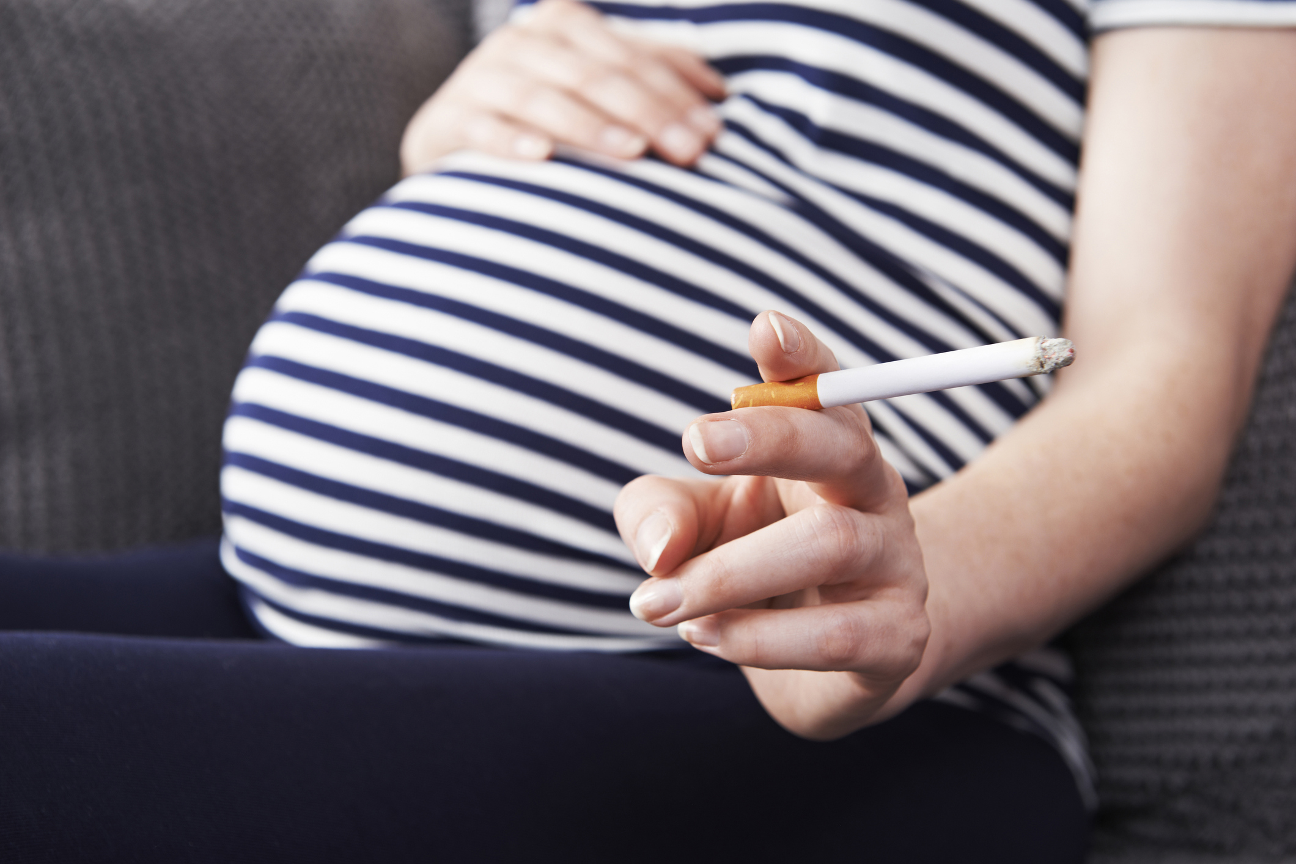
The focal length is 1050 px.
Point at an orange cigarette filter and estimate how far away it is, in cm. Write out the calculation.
Position in the image: (780, 394)
Opposite edges: (730, 398), (818, 391)
Apparent size = sqrt((818 - 730)**2 + (398 - 391)**2) = 88 px
Physical size ~ 2.0 cm
Depth = focal length * physical size / apparent size = 1050 * 2.0 / 88 = 23.9 cm
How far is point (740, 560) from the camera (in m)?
0.23
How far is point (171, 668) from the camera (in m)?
0.30
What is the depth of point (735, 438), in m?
0.22
